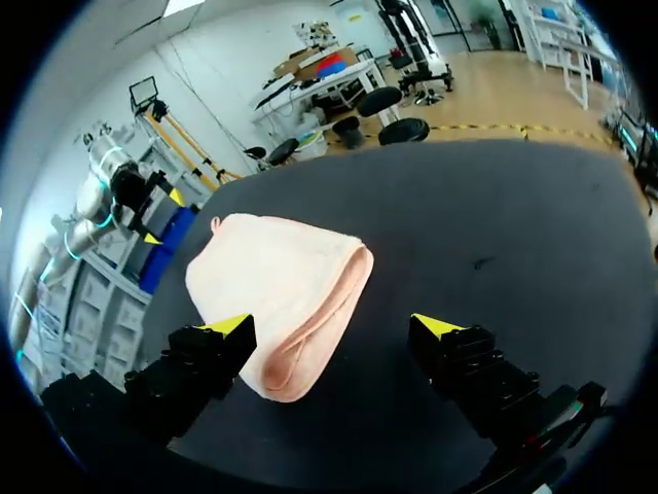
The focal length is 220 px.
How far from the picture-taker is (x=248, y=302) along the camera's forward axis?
248mm

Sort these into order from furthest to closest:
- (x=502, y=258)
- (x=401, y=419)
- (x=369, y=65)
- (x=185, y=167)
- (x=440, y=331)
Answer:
(x=185, y=167) → (x=369, y=65) → (x=502, y=258) → (x=401, y=419) → (x=440, y=331)

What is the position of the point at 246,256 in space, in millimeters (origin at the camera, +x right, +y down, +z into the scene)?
(-131, 17, 306)

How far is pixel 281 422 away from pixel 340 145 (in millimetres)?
2249

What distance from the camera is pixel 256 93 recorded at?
216.2cm

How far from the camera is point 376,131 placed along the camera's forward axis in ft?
6.29

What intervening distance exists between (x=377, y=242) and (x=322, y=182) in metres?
0.18

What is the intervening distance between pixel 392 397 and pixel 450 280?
10.9cm

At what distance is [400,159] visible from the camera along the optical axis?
0.969ft

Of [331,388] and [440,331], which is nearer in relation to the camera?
[440,331]

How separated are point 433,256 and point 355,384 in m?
0.13

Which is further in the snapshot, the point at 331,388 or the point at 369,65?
the point at 369,65

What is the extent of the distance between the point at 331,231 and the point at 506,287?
0.698ft

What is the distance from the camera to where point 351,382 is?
0.16m

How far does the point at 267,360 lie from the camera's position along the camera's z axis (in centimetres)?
17.5

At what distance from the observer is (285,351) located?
0.612 feet

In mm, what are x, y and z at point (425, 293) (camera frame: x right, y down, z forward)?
(78, 42, 172)

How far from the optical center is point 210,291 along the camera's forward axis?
0.31 metres

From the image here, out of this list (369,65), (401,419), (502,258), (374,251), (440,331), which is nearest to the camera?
(440,331)

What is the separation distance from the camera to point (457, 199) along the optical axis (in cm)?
20.6

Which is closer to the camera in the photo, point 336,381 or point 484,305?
point 484,305

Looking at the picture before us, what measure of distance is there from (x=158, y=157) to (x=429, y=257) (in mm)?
2528

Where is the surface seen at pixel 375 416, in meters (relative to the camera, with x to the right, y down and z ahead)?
(0.033, 0.135, 0.130)
